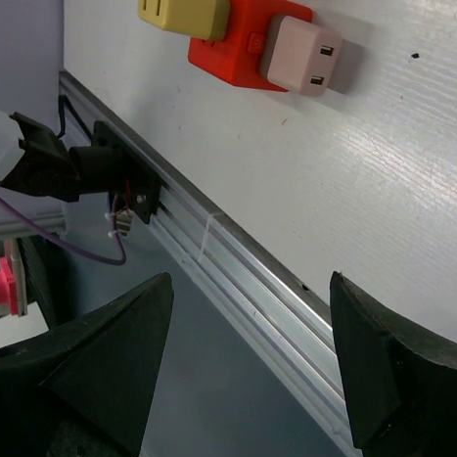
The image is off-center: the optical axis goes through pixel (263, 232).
Output the position of the plug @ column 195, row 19 relative to the camera: x, y, z in centimeters, axes x right, y down, z forward.
=> (-4.1, -13.1, 23.2)
